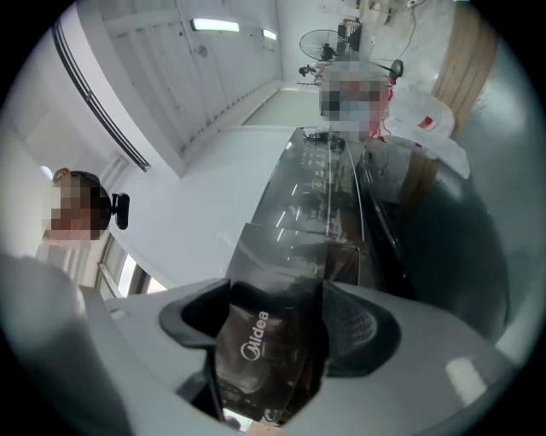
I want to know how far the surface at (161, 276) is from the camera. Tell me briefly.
The surface at (161, 276) sits 91.6cm from the camera.
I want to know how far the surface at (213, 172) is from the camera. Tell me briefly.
The surface at (213, 172) sits 139.4cm from the camera.
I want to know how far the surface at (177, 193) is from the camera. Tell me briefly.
The surface at (177, 193) sits 131.7cm from the camera.
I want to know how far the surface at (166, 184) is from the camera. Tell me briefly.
The surface at (166, 184) sits 142.9cm from the camera.
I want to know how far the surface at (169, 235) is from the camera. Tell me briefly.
The surface at (169, 235) sits 108.6cm from the camera.
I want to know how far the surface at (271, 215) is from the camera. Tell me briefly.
The surface at (271, 215) sits 12.3cm from the camera.
